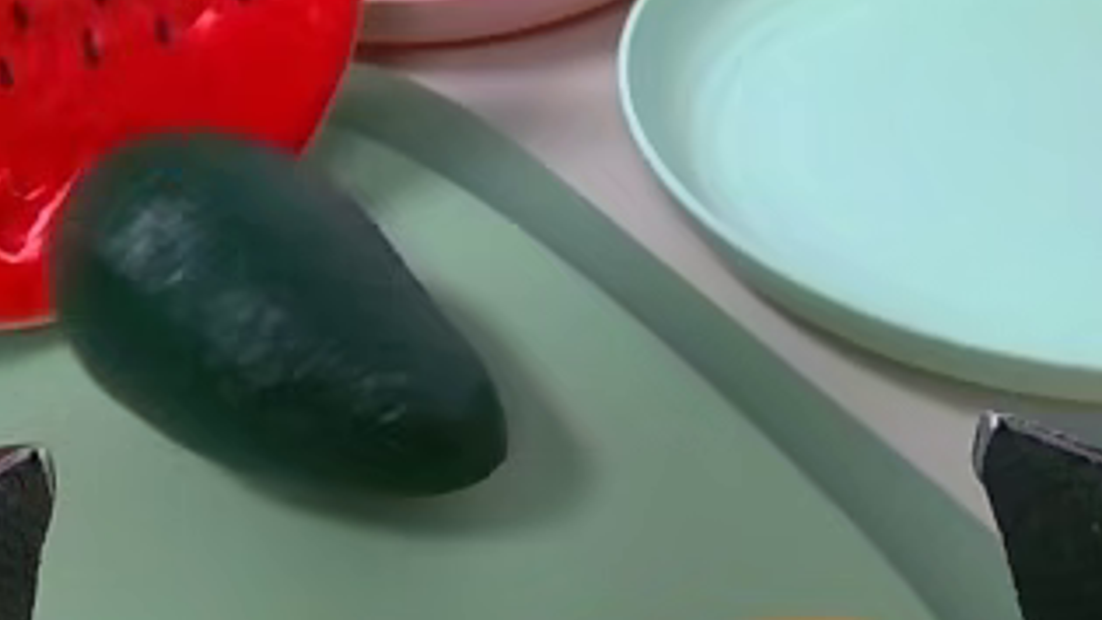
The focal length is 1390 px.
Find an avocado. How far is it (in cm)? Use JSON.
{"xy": [232, 295], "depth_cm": 23.2}
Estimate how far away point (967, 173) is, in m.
0.298
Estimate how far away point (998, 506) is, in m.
0.098
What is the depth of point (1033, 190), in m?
0.292
